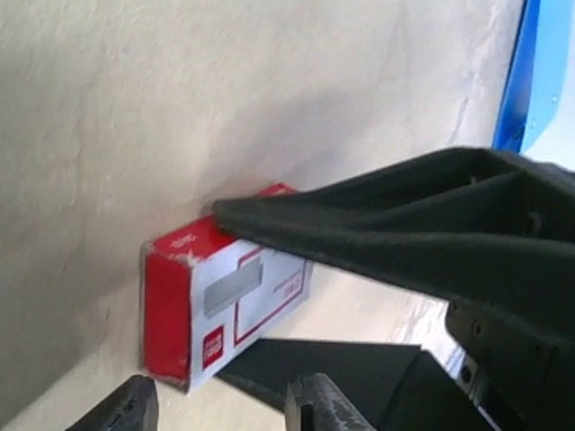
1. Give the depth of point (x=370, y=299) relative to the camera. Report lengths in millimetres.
About 347 mm.
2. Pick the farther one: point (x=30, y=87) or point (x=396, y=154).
Point (x=396, y=154) is deeper.
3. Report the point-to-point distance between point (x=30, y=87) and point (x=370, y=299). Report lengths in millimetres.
About 251 mm.
